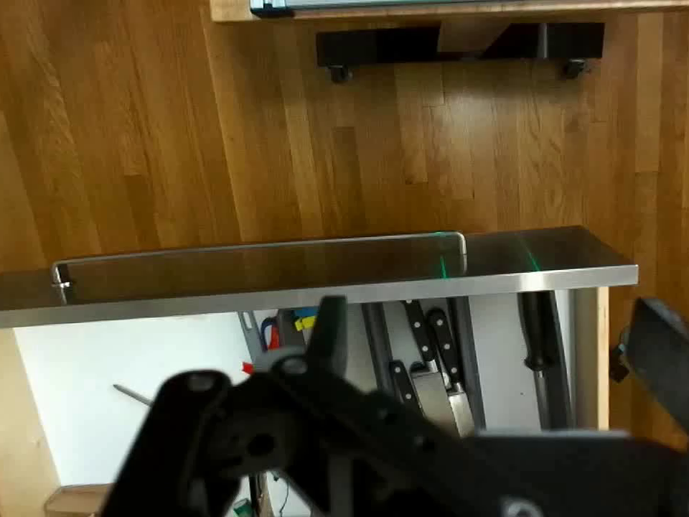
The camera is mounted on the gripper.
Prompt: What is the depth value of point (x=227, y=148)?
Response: Around 1.38 m.

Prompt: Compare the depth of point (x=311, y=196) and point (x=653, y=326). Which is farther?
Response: Point (x=311, y=196).

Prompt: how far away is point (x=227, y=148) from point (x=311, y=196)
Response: Around 0.25 m.

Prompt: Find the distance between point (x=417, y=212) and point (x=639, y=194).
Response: Around 0.55 m.

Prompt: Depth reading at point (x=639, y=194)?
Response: Around 1.25 m.

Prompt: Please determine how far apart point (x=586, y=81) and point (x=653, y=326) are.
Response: Around 1.25 m.

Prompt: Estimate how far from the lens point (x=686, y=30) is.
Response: Around 1.14 m.

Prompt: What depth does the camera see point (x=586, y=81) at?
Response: Around 1.20 m.

